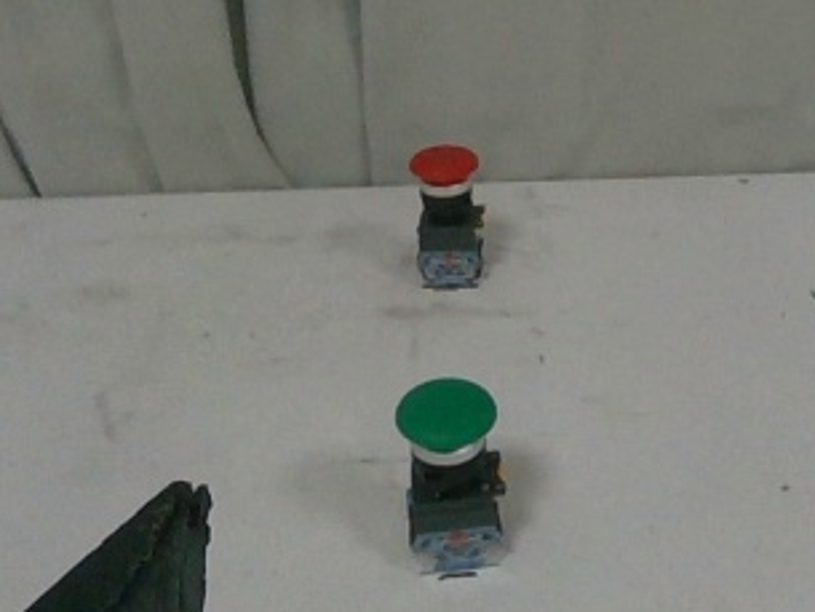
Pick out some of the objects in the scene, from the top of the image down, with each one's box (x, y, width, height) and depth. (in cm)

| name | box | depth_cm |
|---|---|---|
| red push button | [409, 144, 69, 43] | 58.1 |
| green push button | [395, 377, 102, 83] | 40.4 |

